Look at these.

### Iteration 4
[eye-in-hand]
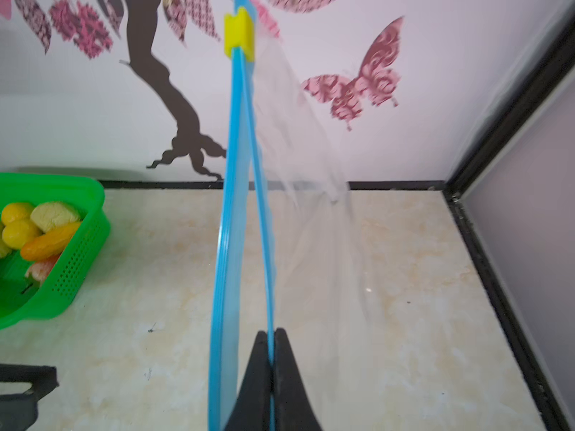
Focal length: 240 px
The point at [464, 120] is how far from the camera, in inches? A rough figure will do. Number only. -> 19

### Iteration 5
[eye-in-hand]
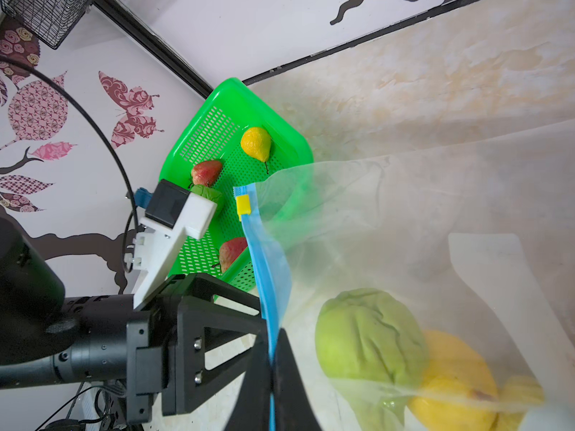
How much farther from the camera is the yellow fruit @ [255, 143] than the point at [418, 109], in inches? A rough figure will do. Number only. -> 5
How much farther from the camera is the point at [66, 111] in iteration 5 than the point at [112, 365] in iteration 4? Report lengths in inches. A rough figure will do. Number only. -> 6
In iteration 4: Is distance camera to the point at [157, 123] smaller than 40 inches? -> Yes.

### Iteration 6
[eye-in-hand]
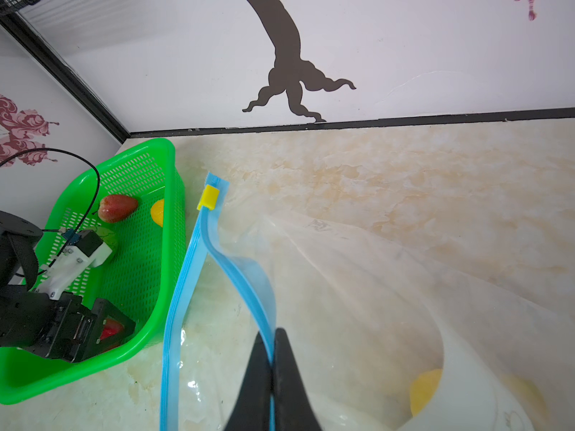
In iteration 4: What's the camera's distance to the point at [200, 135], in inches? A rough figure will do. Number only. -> 20

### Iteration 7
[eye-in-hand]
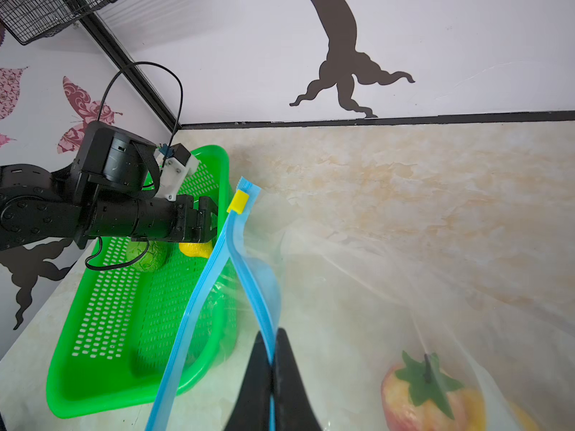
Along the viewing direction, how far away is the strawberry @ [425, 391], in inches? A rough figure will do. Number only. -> 10
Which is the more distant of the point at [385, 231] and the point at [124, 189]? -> point at [385, 231]
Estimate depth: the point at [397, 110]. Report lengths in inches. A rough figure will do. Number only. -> 19
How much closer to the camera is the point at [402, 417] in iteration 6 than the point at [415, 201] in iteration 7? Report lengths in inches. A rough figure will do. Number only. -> 4
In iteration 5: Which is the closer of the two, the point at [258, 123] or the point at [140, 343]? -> point at [140, 343]
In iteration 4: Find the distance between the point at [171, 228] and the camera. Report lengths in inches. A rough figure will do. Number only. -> 20
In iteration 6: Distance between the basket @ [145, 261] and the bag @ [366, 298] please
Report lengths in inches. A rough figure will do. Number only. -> 15
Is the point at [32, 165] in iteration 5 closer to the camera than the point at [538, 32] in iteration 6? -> No.
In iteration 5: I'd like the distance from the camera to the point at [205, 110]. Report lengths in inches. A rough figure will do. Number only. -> 19
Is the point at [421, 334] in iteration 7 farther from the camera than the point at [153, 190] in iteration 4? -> No.
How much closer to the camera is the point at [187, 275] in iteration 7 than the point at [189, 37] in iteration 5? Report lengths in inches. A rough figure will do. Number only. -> 6
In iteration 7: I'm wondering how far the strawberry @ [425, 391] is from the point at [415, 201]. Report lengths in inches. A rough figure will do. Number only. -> 9
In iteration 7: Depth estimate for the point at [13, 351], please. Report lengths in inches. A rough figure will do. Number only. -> 19
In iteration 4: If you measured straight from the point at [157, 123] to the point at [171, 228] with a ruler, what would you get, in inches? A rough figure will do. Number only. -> 8
